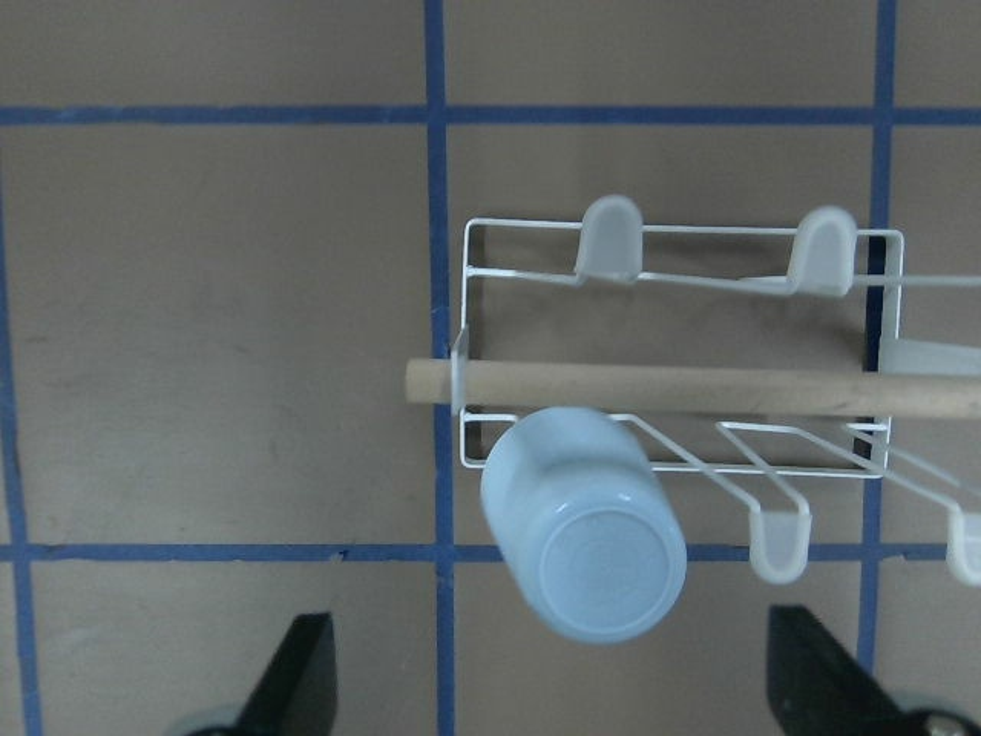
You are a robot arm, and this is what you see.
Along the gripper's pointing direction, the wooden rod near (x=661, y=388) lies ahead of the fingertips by 0.062 meters.
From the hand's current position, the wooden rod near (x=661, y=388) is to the right.
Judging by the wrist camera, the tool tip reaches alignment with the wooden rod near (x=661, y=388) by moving up.
